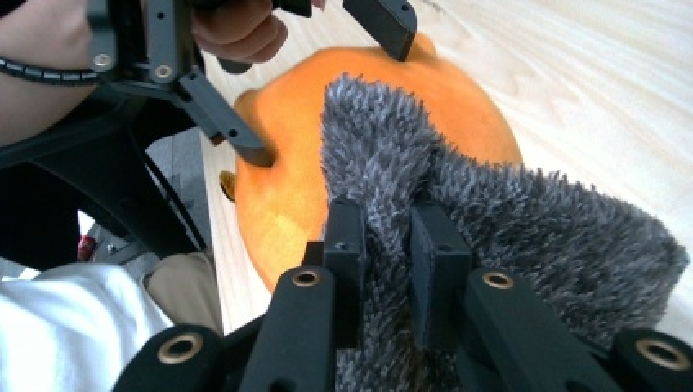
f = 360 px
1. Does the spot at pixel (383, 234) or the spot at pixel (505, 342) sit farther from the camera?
The spot at pixel (383, 234)
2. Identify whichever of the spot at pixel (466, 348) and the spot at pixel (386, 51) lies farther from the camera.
The spot at pixel (386, 51)
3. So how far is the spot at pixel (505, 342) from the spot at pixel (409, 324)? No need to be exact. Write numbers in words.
Three centimetres
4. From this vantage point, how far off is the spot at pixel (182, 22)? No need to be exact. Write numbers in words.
Fifteen centimetres
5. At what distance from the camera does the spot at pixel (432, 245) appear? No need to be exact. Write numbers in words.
Seven centimetres
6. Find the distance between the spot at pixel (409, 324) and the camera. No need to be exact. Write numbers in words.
Eight centimetres
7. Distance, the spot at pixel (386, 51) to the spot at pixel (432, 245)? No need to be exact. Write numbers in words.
Twelve centimetres
